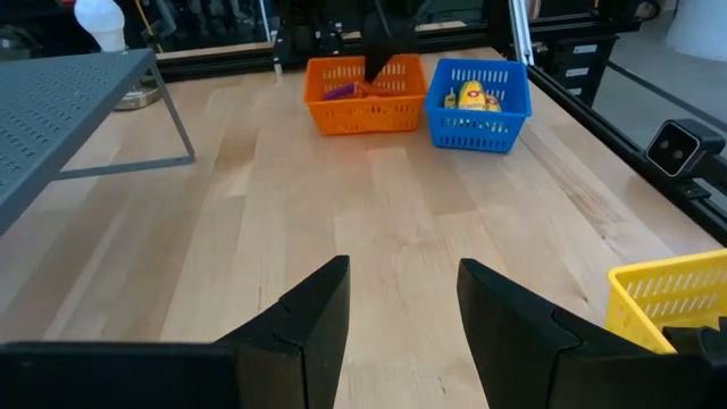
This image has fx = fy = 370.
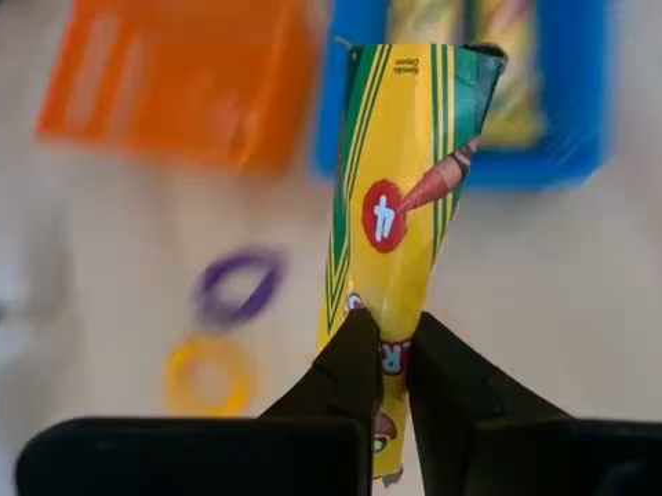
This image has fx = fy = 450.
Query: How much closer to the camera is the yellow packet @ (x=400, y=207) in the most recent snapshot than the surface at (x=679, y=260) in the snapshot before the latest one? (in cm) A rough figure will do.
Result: 15 centimeters
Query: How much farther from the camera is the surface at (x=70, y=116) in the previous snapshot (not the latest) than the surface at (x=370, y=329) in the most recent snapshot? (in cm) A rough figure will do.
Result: 18 centimeters
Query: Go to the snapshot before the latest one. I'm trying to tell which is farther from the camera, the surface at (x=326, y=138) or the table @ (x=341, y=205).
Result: the surface at (x=326, y=138)
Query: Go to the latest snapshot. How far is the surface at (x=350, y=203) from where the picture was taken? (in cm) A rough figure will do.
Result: around 9 centimeters
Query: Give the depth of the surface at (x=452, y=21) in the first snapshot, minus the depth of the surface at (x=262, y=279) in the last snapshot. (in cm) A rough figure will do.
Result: 48 centimeters
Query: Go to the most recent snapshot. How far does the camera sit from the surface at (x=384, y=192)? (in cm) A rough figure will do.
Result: around 9 centimeters
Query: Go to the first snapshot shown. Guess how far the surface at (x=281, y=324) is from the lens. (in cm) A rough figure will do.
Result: around 6 centimeters
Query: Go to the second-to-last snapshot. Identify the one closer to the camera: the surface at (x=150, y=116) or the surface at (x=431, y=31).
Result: the surface at (x=150, y=116)
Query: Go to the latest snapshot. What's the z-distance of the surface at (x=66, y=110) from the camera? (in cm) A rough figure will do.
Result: around 26 centimeters
